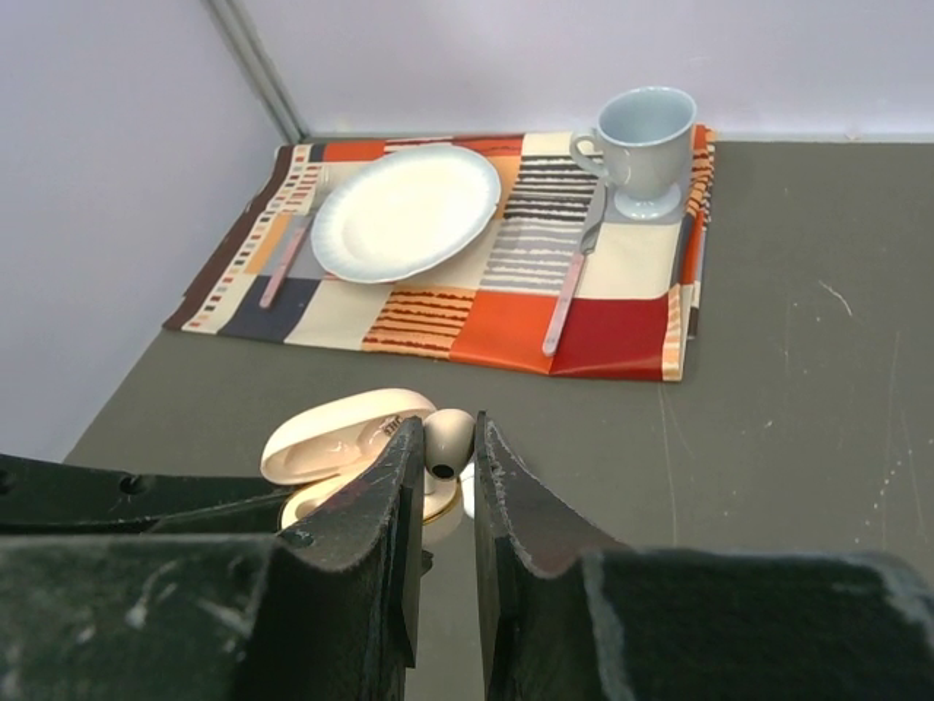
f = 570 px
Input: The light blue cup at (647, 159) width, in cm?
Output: 9.6 cm
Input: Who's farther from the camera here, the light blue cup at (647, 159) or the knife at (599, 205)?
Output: the knife
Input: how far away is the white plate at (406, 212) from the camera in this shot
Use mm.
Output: 638 mm
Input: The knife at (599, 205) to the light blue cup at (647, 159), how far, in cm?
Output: 9.1 cm
